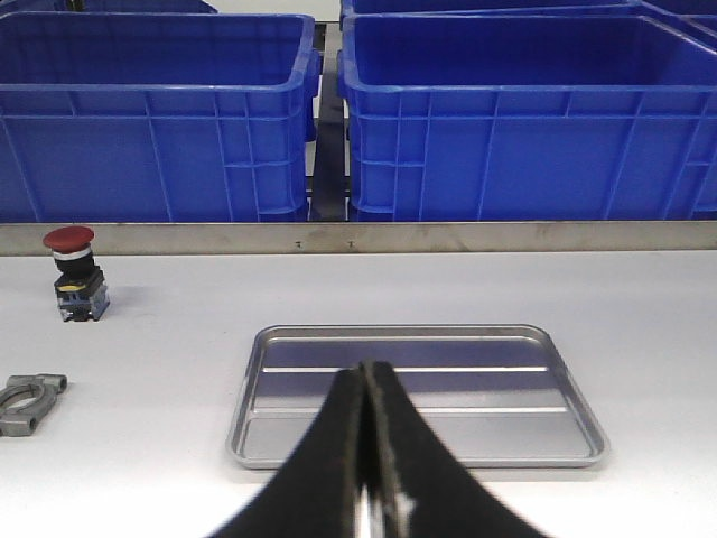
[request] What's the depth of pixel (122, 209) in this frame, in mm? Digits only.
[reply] 587
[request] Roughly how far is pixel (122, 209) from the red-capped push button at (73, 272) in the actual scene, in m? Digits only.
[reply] 0.139
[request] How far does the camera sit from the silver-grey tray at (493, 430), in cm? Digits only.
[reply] 36.3
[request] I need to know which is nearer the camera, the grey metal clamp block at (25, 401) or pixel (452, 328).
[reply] grey metal clamp block at (25, 401)
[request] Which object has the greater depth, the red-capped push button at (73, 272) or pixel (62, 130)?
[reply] pixel (62, 130)
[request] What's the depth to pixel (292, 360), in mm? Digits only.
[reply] 429
